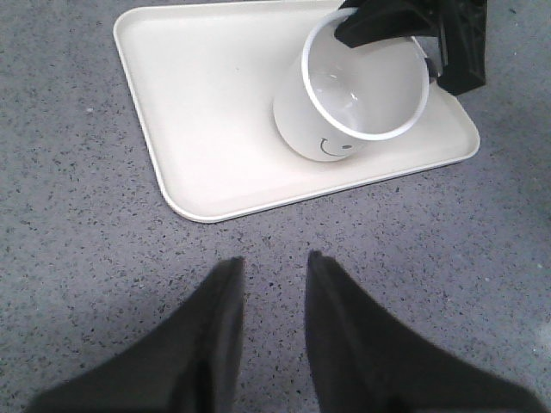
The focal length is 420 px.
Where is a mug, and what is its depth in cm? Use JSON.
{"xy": [352, 89], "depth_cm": 35.5}
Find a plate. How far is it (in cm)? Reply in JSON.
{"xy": [207, 111], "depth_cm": 35.7}
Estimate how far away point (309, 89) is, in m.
0.274
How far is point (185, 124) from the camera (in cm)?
34.5
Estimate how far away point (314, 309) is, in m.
0.108
